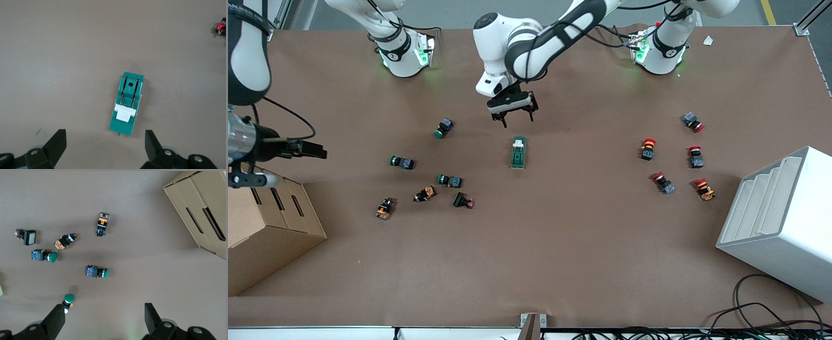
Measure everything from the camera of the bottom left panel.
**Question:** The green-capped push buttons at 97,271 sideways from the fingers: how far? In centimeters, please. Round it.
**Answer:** It comes to 5 cm left.

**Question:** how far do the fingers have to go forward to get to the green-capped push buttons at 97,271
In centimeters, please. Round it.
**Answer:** That'd be 33 cm.

